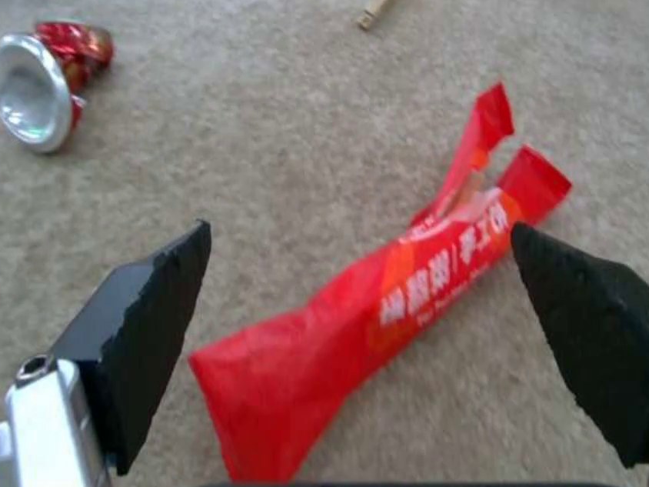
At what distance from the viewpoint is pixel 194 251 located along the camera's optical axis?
114 millimetres

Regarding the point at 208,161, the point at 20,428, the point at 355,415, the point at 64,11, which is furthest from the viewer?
the point at 64,11

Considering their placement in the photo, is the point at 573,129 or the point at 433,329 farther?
the point at 573,129

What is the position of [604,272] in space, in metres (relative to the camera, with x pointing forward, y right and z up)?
(0.089, 0.068, -0.005)

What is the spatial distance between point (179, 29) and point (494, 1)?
0.40 m

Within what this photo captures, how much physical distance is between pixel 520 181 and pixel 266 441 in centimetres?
20.8

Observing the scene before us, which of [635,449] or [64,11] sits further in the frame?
[64,11]

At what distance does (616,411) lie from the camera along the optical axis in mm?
81

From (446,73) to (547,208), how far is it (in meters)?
0.17

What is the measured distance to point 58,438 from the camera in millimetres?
61

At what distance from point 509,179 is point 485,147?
0.03 meters

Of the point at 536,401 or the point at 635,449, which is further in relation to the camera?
the point at 536,401

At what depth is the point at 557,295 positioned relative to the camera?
0.10 metres

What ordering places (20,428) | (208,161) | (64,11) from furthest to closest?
1. (64,11)
2. (208,161)
3. (20,428)

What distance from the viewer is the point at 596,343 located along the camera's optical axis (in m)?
0.09

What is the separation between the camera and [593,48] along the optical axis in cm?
42.9

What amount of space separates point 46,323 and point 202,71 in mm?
212

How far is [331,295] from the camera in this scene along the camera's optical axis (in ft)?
0.57

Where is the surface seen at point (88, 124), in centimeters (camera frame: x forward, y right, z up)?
(29.1, -18.0, 6.9)

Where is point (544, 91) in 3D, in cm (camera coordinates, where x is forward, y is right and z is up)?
(36.4, 21.9, 11.4)

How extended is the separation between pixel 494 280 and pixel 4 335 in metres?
0.27

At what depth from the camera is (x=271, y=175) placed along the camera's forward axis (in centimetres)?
27.1

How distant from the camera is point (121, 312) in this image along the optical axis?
0.268 feet
